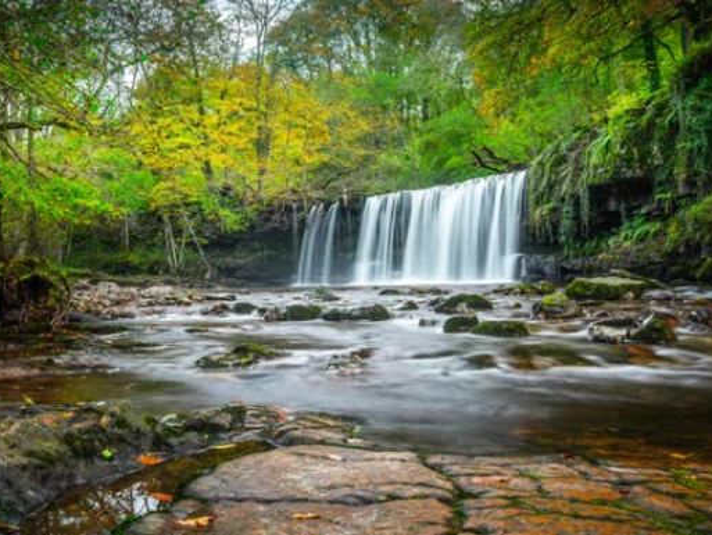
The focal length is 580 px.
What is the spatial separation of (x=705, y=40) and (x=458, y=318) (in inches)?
416

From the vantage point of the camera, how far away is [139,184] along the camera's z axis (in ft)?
63.1

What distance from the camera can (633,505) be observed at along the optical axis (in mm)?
2014

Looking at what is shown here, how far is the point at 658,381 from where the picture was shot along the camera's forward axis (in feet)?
16.8

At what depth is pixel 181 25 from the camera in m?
4.19

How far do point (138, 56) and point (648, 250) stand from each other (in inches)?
551

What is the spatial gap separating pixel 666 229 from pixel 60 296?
13.7 metres

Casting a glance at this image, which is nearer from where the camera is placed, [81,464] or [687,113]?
[81,464]

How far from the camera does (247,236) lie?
26114 millimetres

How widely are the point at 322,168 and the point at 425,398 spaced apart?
23.7 metres

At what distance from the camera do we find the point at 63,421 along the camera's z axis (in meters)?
2.53

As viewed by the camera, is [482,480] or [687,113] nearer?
[482,480]

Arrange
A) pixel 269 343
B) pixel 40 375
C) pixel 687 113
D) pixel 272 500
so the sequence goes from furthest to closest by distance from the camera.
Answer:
pixel 687 113
pixel 269 343
pixel 40 375
pixel 272 500

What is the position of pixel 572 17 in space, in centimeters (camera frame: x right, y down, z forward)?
(272, -315, 744)

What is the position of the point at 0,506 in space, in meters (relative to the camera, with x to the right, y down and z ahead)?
(-1.21, 0.81, 1.91)

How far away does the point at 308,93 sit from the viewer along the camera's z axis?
23682mm

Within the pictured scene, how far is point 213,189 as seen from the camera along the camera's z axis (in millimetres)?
22049

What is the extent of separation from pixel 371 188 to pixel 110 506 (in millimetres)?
25647

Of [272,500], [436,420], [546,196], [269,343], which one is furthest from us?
[546,196]

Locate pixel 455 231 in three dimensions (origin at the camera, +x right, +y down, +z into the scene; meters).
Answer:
(3.57, -1.30, 21.02)

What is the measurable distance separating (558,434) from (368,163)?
2501 centimetres

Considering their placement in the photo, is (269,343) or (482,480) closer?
(482,480)

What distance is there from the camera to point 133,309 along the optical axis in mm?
11907
